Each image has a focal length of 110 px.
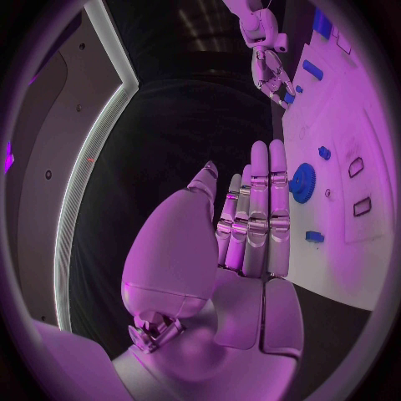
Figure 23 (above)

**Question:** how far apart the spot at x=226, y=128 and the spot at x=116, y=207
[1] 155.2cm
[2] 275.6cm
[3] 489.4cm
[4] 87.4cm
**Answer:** 4

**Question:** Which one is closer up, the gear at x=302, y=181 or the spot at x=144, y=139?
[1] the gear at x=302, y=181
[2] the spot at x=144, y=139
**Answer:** 1

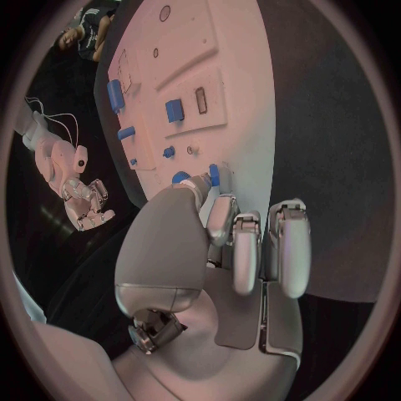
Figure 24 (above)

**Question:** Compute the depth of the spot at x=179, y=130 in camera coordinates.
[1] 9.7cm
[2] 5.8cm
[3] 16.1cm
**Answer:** 3

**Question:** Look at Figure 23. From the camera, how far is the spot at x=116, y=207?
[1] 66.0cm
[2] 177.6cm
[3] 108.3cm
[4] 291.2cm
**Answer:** 1

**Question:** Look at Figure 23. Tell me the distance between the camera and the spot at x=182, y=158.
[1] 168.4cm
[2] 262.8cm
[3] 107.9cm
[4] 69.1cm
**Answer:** 4

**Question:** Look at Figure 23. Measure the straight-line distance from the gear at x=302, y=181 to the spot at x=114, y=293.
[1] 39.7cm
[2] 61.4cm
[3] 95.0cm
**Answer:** 3

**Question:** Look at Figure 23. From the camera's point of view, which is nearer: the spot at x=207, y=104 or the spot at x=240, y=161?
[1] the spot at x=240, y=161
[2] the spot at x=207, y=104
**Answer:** 1

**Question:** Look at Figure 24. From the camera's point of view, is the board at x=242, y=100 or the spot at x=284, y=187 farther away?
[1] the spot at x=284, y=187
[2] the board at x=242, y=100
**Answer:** 1

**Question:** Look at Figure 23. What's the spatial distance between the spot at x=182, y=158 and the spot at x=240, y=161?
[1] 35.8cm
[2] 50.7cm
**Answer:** 1

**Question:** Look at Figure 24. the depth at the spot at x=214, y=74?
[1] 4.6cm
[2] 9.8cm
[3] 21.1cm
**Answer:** 2

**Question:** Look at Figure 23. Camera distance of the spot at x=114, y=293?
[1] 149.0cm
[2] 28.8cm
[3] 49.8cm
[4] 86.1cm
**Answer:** 3

